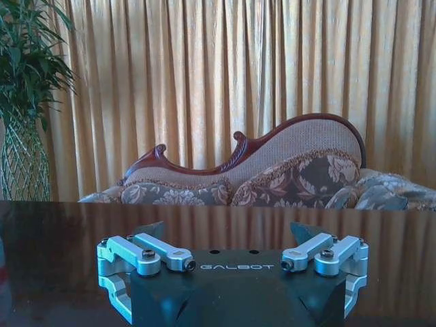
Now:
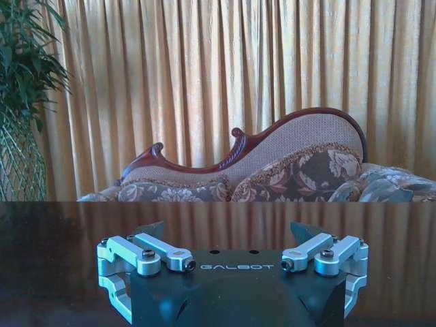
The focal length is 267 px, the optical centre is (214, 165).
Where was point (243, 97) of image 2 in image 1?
[245, 101]
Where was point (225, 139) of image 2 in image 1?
[226, 142]
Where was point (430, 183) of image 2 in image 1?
[425, 190]
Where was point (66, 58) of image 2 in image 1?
[71, 59]
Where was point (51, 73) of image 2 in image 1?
[57, 73]
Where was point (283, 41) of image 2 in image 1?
[286, 47]
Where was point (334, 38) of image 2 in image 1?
[335, 45]
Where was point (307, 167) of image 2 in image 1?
[307, 172]
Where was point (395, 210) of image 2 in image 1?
[388, 217]
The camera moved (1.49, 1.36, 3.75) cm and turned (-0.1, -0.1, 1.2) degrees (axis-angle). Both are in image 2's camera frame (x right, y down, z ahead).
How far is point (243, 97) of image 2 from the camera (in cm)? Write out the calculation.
Match in image 1: (245, 101)
Lens distortion: small
Corrected for the turn = (245, 101) rotated by (0.1, 0.1, -1.2) degrees = (244, 100)
Parallax in y = 100 - 97 = 3 px, too small to triangulate
Depth by eye ~ 224.4 cm
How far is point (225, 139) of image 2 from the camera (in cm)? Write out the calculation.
Match in image 1: (226, 142)
Lens distortion: small
Corrected for the turn = (226, 142) rotated by (0.1, 0.1, -1.2) degrees = (226, 141)
Parallax in y = 141 - 139 = 2 px, too small to triangulate
Depth by eye ~ 235.8 cm
